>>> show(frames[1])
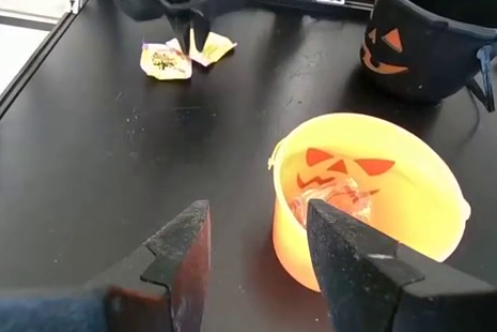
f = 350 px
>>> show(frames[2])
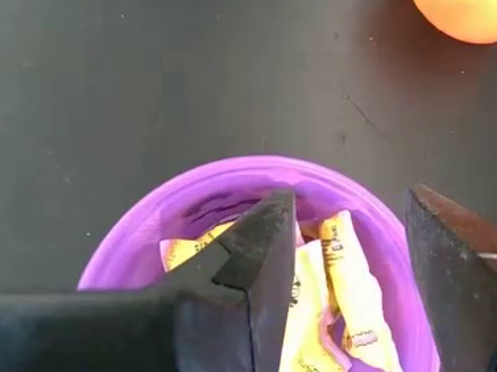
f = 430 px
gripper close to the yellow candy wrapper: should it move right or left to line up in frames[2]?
right
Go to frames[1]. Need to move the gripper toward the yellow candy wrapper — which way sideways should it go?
left
